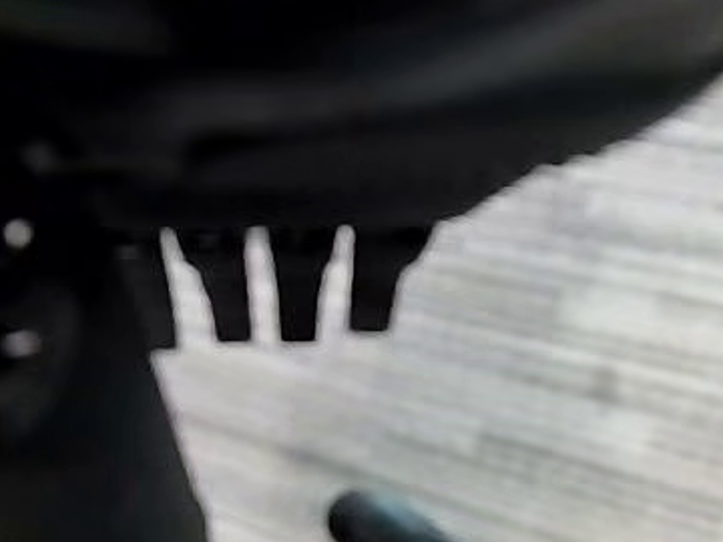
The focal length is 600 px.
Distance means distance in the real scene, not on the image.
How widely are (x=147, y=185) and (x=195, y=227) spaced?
0.034 feet

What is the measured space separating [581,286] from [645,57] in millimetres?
569

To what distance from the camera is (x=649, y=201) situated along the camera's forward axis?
60.2 cm

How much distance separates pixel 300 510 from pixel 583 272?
13.87 inches

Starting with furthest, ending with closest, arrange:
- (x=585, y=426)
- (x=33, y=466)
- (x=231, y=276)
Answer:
(x=585, y=426), (x=231, y=276), (x=33, y=466)

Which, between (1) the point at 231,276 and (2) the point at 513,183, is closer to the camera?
(2) the point at 513,183

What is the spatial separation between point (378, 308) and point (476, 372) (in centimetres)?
47.7

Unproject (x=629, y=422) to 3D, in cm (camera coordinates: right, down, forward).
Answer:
(23.3, 13.4, 54.6)

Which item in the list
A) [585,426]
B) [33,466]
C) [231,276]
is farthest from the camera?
[585,426]

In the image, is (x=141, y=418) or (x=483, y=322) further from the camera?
(x=483, y=322)

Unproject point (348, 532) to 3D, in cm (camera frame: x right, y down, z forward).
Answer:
(-1.1, 24.0, 53.2)

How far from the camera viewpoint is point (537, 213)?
617mm

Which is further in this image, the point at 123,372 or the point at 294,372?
the point at 294,372

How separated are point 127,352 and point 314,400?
55.4cm

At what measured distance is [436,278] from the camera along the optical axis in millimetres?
616

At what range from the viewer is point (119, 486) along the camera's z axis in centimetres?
5.6

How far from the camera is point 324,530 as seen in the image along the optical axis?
1.833 ft

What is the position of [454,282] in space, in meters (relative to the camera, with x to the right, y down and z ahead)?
(0.090, 0.012, 0.611)

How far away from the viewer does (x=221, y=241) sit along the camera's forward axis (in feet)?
0.310

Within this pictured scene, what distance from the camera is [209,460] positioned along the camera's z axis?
600 millimetres

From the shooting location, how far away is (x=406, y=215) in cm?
6.5

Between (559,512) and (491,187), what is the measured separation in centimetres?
54.0

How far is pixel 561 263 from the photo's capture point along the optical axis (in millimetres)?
599
